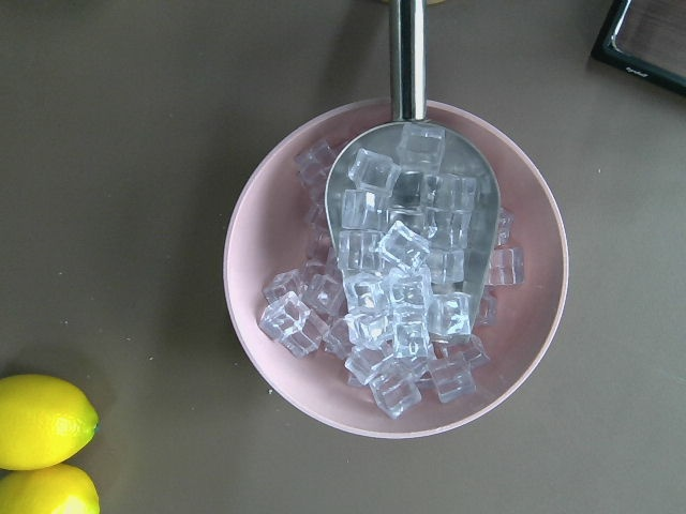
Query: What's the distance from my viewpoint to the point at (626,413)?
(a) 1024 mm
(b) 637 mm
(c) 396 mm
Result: c
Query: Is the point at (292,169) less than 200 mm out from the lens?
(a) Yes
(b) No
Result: b
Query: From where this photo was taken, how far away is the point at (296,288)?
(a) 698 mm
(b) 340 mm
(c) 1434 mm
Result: b
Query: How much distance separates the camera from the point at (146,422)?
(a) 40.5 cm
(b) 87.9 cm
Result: a
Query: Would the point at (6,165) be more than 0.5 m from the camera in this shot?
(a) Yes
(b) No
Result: b
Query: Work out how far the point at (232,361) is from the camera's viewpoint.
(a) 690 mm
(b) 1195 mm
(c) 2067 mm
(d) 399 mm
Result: d
